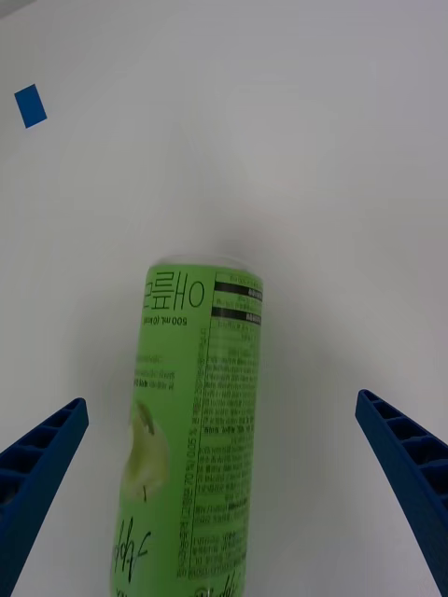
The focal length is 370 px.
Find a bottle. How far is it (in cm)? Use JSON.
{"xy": [192, 420], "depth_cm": 15.9}
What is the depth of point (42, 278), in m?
0.256
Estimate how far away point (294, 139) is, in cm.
25.3
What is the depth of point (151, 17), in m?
0.299
